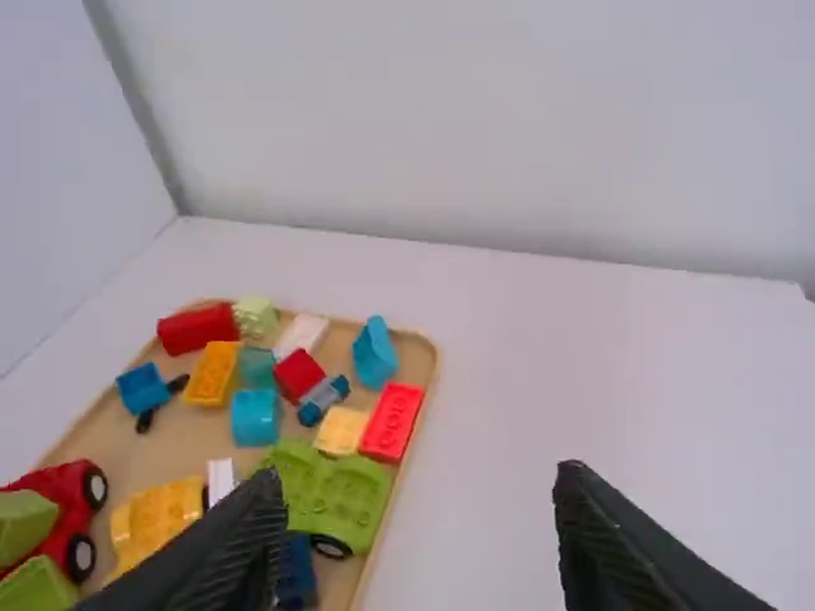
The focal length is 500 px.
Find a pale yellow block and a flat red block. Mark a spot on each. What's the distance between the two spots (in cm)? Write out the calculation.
Pale yellow block: pixel (341, 430), depth ≈ 36.6 cm
Flat red block: pixel (391, 420), depth ≈ 38.0 cm
Offset across the image ≈ 3.6 cm
Depth offset = 38.0 - 36.6 = 1.4 cm
Distance = √(offset across the image² + depth offset²) = √(3.6² + 1.4²) = 3.9 cm
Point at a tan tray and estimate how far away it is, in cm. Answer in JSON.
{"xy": [173, 444], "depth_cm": 38.6}
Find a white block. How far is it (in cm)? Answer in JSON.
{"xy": [218, 477], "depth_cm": 31.8}
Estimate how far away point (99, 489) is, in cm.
35.4
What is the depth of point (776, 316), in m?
0.459
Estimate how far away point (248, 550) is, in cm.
7.5
